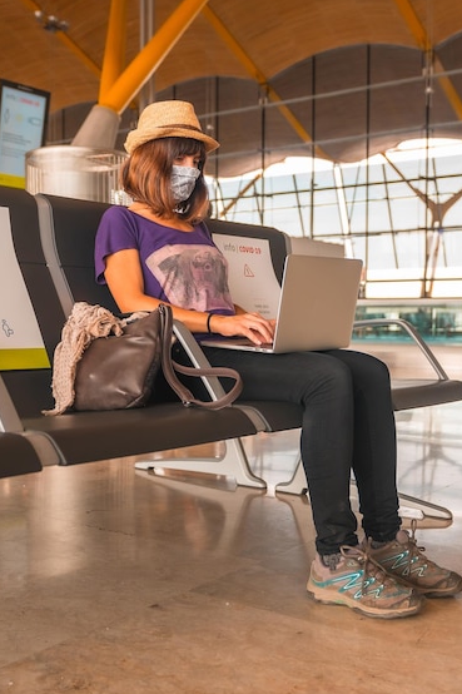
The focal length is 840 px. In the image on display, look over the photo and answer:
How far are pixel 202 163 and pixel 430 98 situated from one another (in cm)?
1602

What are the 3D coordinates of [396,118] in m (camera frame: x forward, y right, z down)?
(17.83, 3.53, -4.88)

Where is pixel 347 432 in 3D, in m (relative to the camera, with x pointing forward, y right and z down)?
(2.06, 0.29, 0.21)

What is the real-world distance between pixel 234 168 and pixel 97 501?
17.3m

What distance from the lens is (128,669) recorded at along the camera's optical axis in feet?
5.52

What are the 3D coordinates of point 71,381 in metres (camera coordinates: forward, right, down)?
(2.06, -0.39, 0.08)

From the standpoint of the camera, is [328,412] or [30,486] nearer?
[328,412]

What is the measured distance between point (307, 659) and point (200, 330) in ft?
3.09

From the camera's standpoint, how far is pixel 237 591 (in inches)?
85.7

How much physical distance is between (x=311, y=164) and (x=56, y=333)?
17.2m

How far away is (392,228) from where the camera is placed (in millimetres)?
18257

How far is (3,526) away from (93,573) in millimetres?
605

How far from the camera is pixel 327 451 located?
204cm

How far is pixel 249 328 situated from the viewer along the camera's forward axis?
2.24 metres

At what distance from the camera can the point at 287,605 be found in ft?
6.82

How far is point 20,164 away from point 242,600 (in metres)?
3.00

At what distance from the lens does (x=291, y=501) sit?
321 cm

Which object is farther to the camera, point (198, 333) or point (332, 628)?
point (198, 333)

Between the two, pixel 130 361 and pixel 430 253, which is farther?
pixel 430 253

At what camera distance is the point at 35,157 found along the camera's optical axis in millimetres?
4679

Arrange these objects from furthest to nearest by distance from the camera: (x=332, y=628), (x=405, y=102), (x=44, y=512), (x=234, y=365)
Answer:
1. (x=405, y=102)
2. (x=44, y=512)
3. (x=234, y=365)
4. (x=332, y=628)

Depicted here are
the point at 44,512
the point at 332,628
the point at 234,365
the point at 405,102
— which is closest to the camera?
the point at 332,628

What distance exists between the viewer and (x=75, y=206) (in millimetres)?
2683
